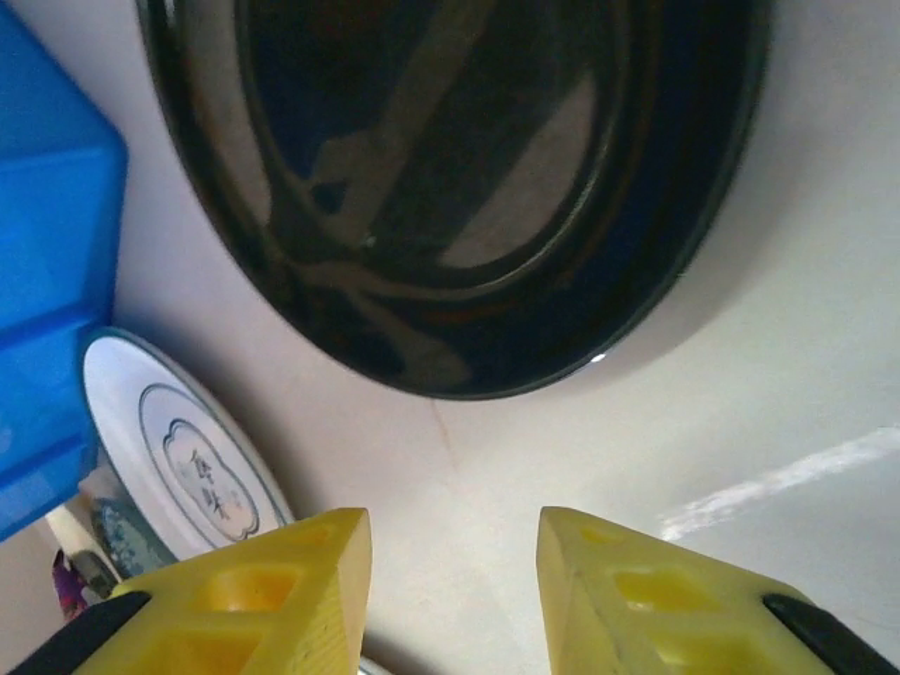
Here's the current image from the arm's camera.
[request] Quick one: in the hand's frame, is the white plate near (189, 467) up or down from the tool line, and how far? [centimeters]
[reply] For the arm to point straight at the white plate near (189, 467), its up/down shift in gripper coordinates is 12.4 cm down.
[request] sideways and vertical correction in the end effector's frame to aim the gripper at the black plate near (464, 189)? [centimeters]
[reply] The gripper should go 0.2 cm to the right and 4.6 cm up.
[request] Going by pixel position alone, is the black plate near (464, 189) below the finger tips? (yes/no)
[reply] No.
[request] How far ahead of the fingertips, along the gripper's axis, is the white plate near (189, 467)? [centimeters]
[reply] Around 16.3 cm to go.
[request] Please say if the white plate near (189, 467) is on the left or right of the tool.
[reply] It's left for the white plate near (189, 467).
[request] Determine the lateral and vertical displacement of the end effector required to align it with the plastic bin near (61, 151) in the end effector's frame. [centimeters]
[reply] In the end effector's frame, pointing the fingers straight at the plastic bin near (61, 151) calls for a shift of 13.4 cm to the left and 4.5 cm up.
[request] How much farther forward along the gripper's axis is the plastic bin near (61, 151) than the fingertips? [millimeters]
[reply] About 125 mm.
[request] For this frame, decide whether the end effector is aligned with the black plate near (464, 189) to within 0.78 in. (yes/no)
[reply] no
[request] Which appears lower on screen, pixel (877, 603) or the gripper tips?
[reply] Pixel (877, 603) is lower in the image.
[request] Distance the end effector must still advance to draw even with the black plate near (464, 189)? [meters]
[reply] Around 0.058 m forward.
